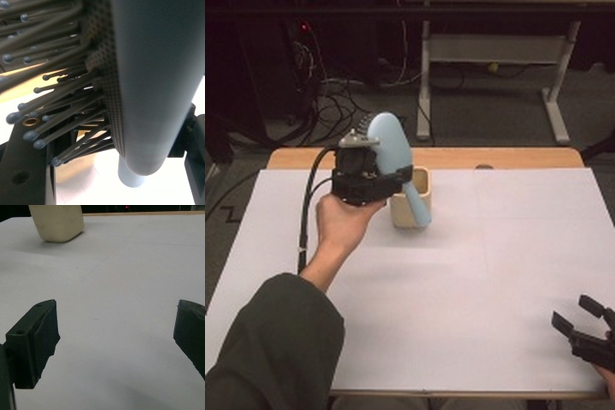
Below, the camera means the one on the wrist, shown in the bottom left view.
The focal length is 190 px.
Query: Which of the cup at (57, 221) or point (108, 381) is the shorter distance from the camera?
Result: point (108, 381)
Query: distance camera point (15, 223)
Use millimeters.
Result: 567mm
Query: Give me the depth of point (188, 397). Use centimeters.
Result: 12.1cm
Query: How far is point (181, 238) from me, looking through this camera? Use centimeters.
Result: 30.0cm
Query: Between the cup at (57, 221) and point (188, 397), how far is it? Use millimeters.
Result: 338mm
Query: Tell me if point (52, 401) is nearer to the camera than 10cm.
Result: nope
